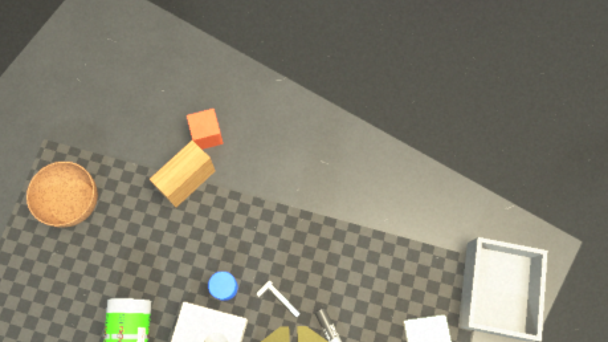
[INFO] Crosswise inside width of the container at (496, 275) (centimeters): 7.3
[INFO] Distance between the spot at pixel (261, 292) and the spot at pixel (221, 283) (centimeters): 5.2
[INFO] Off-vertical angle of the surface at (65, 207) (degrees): 90
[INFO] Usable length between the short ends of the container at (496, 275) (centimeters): 9.7
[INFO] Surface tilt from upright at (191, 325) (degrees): 90
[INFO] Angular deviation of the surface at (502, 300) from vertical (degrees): 90
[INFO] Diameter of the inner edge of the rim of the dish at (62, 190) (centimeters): 7.9
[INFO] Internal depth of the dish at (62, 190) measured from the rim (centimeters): 3.4
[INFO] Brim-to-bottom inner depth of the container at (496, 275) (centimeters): 3.0
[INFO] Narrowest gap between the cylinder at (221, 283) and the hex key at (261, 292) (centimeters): 2.3
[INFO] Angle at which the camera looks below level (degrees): 71
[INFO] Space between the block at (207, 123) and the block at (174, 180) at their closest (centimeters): 0.7
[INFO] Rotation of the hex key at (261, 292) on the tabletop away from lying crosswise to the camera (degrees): 45
